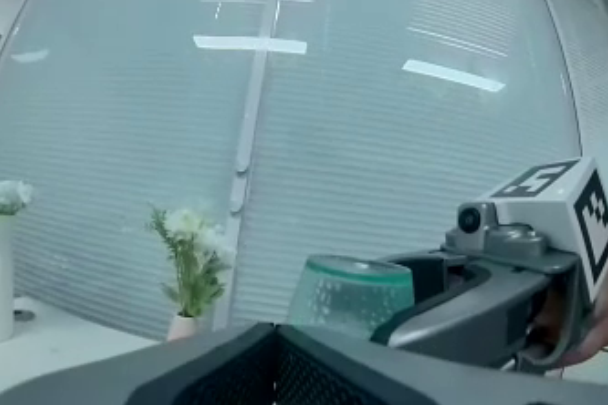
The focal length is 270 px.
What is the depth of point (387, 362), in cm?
6.8
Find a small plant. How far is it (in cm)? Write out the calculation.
Position in the image: (194, 245)
Endpoints: (183, 211), (206, 309)
Size in pixels = √((206 − 183)² + (309 − 211)²) = 101 px
Actual size ≈ 17.2 cm
Depth = focal length × actual size / size in pixels = 270 × 17.2 / 101 = 46.0 cm
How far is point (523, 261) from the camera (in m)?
0.118
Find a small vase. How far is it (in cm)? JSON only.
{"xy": [183, 325], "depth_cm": 41.7}
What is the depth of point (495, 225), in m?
0.152
